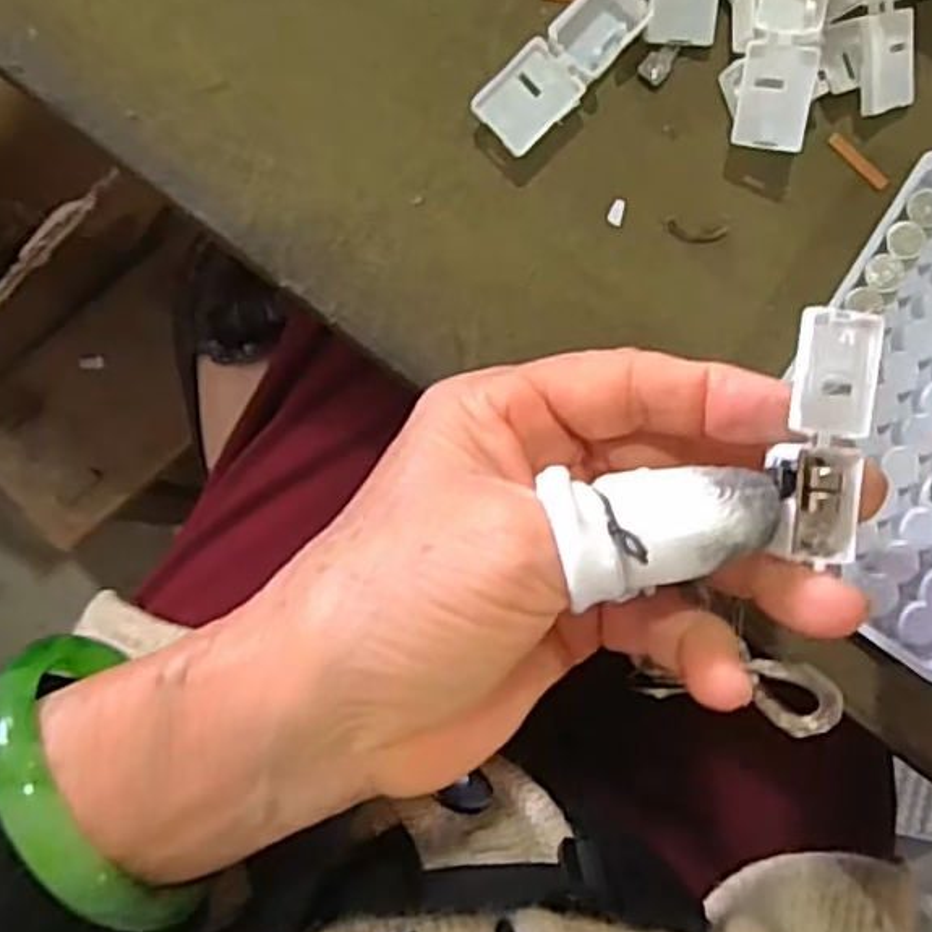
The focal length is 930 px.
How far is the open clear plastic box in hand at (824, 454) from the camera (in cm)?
20.4
